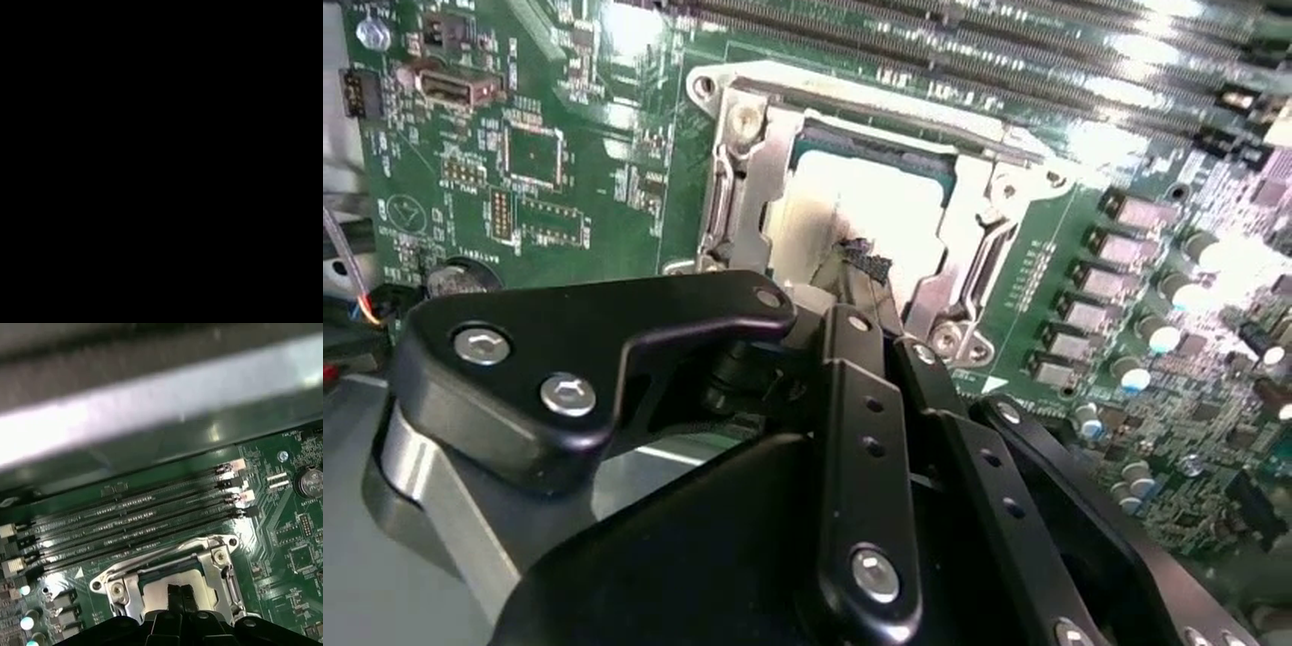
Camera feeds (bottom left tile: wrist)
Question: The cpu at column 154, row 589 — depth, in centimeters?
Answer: 16.7

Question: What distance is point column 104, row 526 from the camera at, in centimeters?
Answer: 17.2

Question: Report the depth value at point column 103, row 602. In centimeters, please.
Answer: 17.1

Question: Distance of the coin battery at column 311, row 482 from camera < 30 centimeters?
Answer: Yes

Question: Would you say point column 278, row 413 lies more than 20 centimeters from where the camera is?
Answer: No

